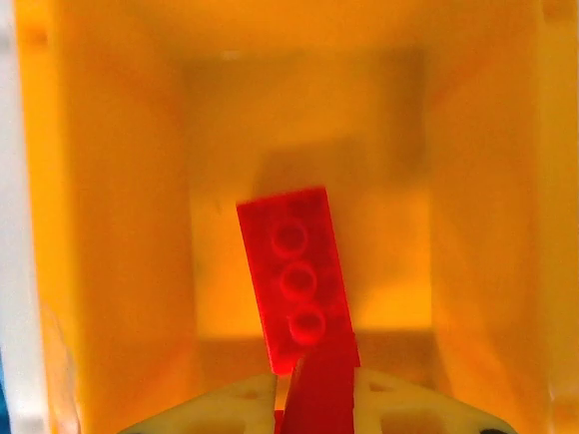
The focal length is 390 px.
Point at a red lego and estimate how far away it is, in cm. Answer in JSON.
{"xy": [287, 228], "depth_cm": 13.6}
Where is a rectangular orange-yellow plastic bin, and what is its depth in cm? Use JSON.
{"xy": [176, 110], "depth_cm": 14.5}
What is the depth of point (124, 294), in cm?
10.6
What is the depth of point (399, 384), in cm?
8.0
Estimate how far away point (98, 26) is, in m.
0.096
